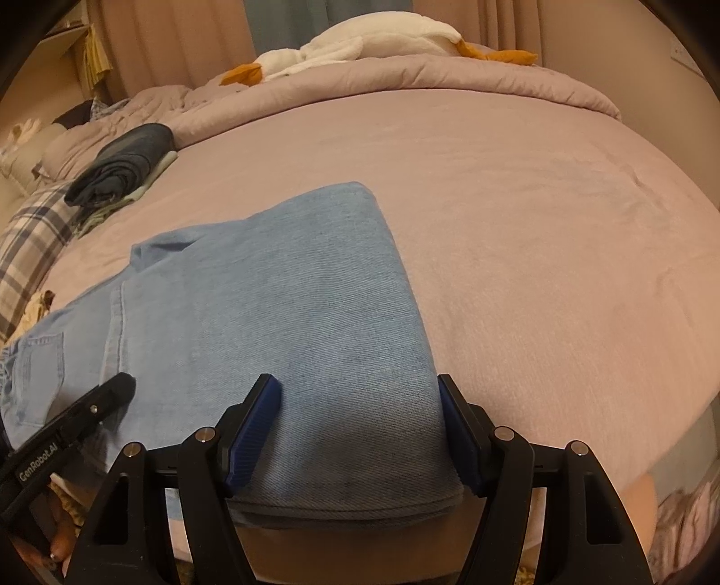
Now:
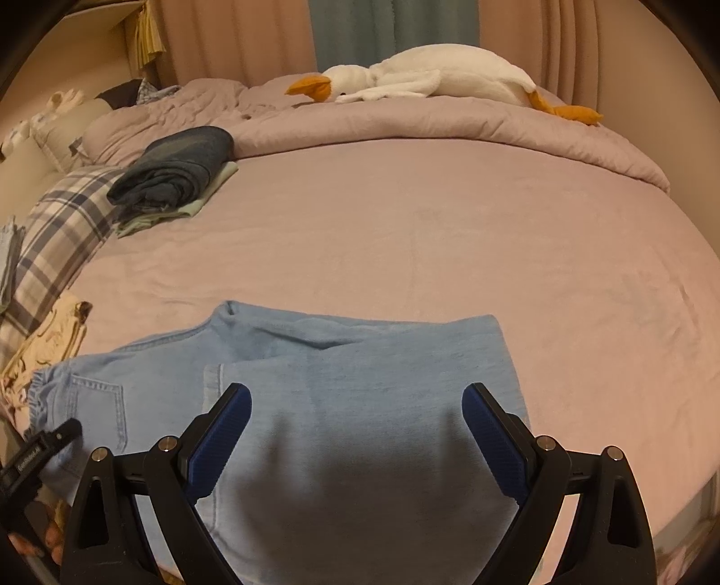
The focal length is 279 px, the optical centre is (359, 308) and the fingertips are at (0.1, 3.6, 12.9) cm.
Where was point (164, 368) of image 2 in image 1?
[96, 307]
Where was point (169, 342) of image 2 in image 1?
[102, 287]
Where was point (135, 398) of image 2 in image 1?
[72, 338]
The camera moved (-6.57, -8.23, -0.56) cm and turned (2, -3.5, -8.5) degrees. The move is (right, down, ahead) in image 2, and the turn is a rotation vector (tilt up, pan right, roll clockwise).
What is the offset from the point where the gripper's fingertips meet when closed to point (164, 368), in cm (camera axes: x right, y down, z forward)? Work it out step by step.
Match in image 1: (96, 307)
Lens distortion: too large to triangulate
Depth ≈ 19.3 cm
Right of the camera ≈ -16.8 cm
Down from the camera ≈ 5.2 cm
From the fingertips = (right, down, depth) - fingertips = (-16.8, 5.2, 19.3) - (0.1, 3.6, 12.9) = (-16.9, 1.6, 6.4) cm
Between the fingers? no
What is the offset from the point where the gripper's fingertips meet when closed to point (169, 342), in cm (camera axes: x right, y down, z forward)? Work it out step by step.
Match in image 1: (102, 287)
Lens distortion: too large to triangulate
Depth ≈ 21.0 cm
Right of the camera ≈ -17.3 cm
Down from the camera ≈ 3.1 cm
From the fingertips = (right, down, depth) - fingertips = (-17.3, 3.1, 21.0) - (0.1, 3.6, 12.9) = (-17.4, -0.5, 8.1) cm
Between the fingers? no
